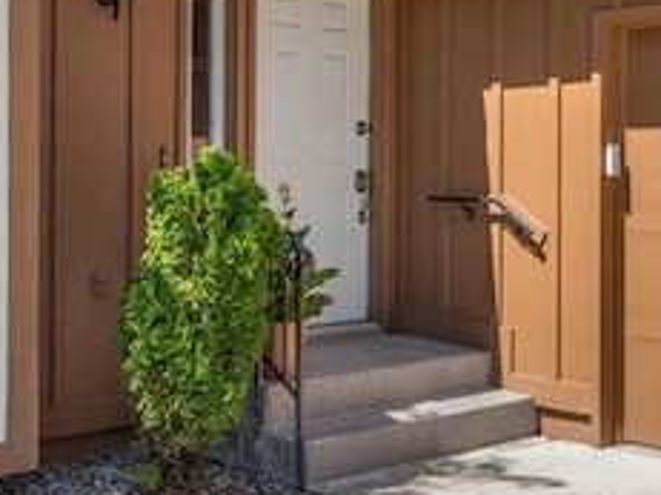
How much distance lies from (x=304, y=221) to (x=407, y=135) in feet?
2.96

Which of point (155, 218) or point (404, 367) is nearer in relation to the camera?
point (155, 218)

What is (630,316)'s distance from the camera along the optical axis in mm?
6032

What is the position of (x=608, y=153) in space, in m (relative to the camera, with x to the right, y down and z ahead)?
(1.49, -0.51, 6.00)

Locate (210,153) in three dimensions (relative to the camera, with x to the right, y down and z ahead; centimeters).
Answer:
(-54, -43, 520)

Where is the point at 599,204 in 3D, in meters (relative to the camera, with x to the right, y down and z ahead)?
(1.44, -0.23, 6.02)

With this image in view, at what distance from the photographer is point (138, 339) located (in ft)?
17.0

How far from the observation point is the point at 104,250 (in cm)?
589

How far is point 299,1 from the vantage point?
664 centimetres

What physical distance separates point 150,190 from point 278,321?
0.87 meters

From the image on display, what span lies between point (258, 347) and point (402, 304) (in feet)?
6.94

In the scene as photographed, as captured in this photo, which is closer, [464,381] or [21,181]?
[21,181]

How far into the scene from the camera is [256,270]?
511 cm

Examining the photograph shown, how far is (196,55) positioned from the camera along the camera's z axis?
6.31 m

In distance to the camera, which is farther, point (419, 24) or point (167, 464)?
point (419, 24)

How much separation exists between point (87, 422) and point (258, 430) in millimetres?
905

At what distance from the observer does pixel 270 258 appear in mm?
5175

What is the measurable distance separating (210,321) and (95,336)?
1062 millimetres

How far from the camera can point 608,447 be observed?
6.06m

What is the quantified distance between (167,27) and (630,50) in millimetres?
2479

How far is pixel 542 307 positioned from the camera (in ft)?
20.8
